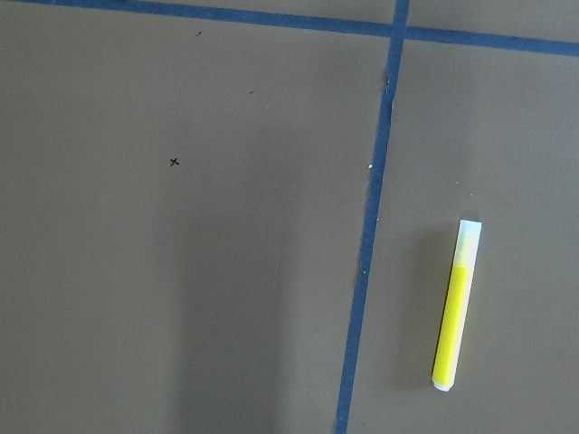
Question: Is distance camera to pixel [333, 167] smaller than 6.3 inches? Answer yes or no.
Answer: no

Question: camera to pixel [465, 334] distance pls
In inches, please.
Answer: 13.0

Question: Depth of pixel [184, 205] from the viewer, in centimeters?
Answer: 34.8

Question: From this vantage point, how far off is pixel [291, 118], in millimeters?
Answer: 338

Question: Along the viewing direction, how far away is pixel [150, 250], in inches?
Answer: 13.9

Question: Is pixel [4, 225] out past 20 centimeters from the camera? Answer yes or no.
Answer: yes

